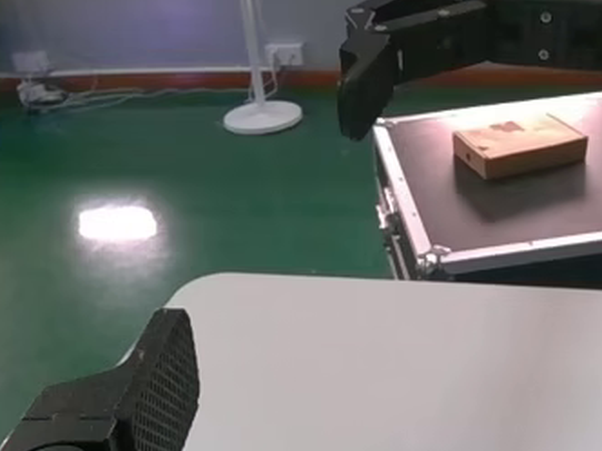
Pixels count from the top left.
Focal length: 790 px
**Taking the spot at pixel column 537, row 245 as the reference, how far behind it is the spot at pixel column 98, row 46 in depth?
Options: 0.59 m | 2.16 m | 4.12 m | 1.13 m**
2.16 m

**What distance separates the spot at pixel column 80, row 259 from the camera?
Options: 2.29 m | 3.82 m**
2.29 m

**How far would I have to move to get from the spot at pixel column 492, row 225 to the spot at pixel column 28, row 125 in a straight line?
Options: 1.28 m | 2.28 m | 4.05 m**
2.28 m

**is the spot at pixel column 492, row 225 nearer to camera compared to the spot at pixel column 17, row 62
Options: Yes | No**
Yes

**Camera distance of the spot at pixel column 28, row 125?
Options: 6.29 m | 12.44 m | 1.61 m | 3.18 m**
3.18 m

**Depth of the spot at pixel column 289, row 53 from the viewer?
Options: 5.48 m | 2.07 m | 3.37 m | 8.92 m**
3.37 m

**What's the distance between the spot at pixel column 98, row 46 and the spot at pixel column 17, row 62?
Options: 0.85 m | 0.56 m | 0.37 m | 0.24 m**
0.37 m

